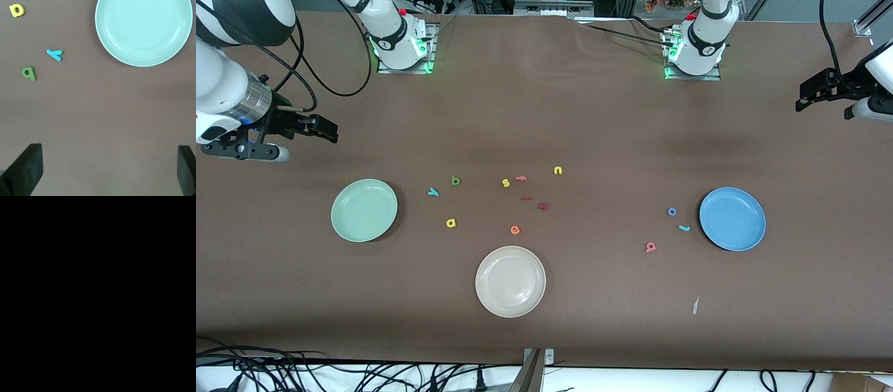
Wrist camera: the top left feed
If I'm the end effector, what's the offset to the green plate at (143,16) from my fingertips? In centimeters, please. right 4.8cm; up 12.6cm; forward 33.8cm
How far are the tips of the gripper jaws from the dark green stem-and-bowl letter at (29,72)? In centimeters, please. 40.7cm
